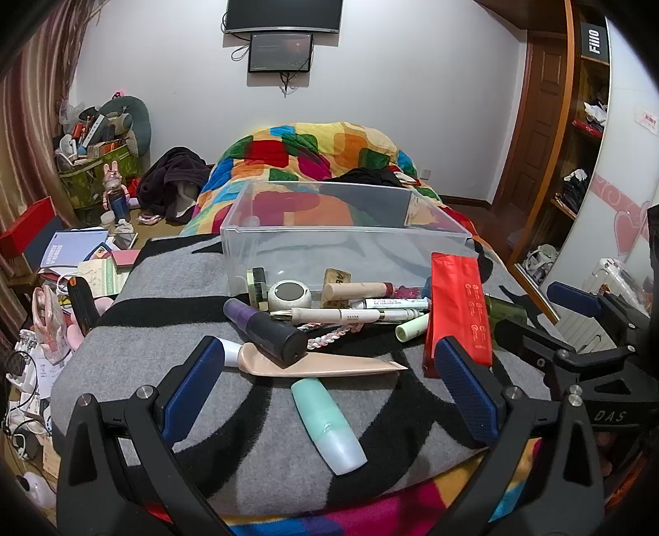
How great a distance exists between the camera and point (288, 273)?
24.5 centimetres

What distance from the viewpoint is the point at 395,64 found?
133.3 centimetres

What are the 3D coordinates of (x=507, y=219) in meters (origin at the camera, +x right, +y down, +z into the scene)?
(1.669, -0.445, 1.930)

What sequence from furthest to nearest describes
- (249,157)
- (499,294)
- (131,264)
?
1. (249,157)
2. (131,264)
3. (499,294)

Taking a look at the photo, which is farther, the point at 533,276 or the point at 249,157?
the point at 533,276

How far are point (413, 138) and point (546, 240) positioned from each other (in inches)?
49.51

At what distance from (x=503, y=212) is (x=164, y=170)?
8.563 feet

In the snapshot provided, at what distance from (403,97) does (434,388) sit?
6.413 feet

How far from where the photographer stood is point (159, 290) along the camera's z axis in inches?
8.90

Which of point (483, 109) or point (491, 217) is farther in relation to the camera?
point (491, 217)

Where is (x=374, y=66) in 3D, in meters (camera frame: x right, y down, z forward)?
(0.305, -1.386, 1.337)

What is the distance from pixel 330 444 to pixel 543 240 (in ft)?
5.86

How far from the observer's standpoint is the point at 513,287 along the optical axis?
300mm

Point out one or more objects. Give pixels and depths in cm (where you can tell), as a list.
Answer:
- red pouch (457,313): 19.2 cm
- clear bin (346,235)
- white round case (290,295): 21.8 cm
- mint bottle (330,425): 13.0 cm
- braided cord (330,336)
- grey blanket (124,355): 15.4 cm

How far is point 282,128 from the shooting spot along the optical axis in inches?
34.69

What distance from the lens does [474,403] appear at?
67mm

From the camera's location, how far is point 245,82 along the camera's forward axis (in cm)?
127.8

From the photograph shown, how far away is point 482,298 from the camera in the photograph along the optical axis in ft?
0.67
